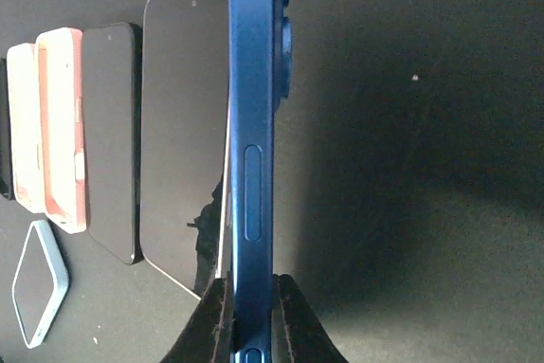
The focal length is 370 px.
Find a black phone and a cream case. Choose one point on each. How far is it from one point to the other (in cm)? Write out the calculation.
Black phone: pixel (111, 47), depth: about 22.3 cm
Cream case: pixel (57, 46), depth: about 28.8 cm
Gap across the image: about 6.9 cm
Depth gap = 28.8 - 22.3 = 6.5 cm
Straight-line distance = sqrt(gap across the image^2 + depth gap^2) = sqrt(6.9^2 + 6.5^2) = 9.5 cm
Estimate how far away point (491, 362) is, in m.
0.104
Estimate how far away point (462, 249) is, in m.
0.106
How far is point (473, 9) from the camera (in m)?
0.099
